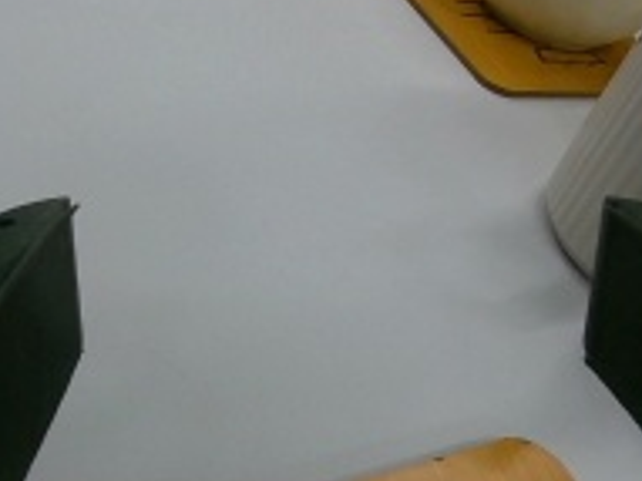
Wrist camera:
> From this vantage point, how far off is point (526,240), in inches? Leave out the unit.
10.5
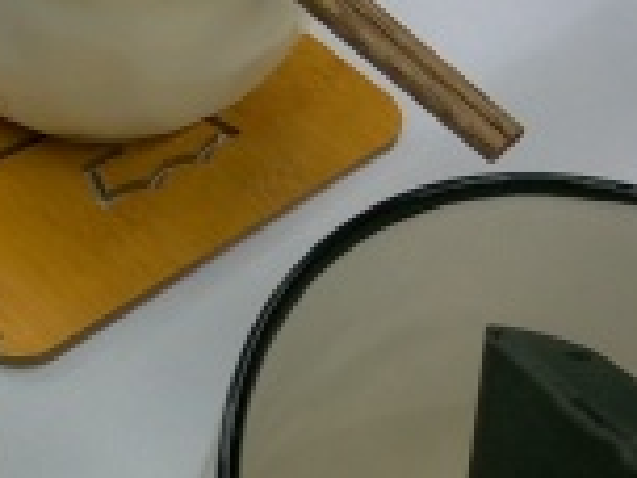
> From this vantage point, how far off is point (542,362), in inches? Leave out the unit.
3.7
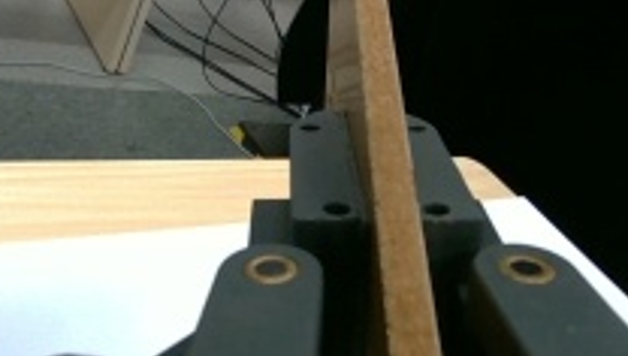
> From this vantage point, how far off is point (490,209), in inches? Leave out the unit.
24.3
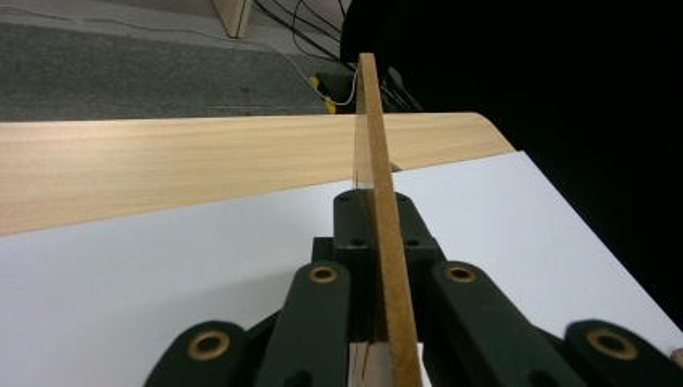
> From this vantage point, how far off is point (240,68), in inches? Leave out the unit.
54.7
